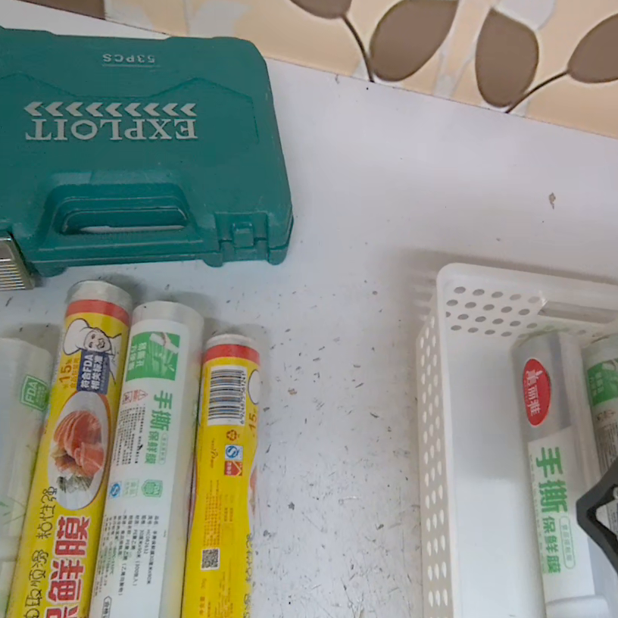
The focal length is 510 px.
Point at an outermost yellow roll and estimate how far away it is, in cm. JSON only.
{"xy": [216, 513], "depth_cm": 30.5}
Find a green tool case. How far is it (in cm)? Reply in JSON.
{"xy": [105, 137], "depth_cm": 37.0}
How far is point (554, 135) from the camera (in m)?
0.572
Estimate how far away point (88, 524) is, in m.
0.296
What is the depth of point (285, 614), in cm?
32.9
